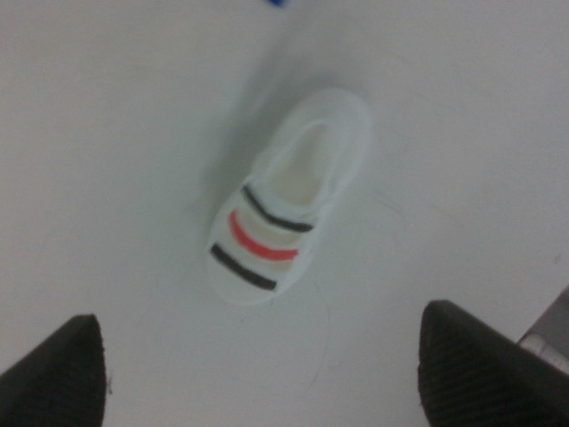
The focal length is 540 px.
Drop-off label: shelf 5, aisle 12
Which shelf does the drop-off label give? shelf 5
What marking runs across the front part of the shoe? three stripes
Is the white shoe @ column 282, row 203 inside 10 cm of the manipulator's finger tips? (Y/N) N
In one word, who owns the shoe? Unknown
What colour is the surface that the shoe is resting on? The surface is a pale greyish white.
